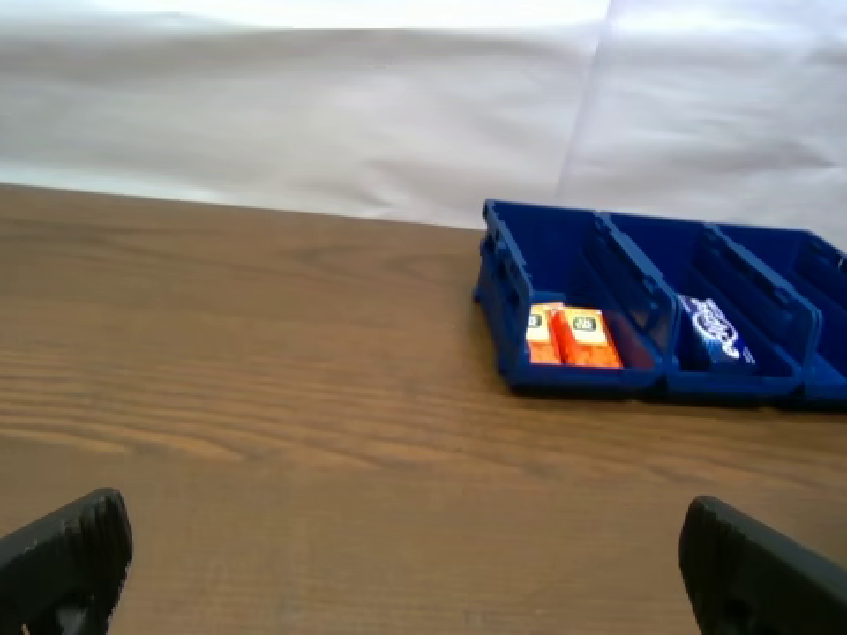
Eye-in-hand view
- measured fingertip distance to the orange plastic mint box near x=584, y=337: 13 inches
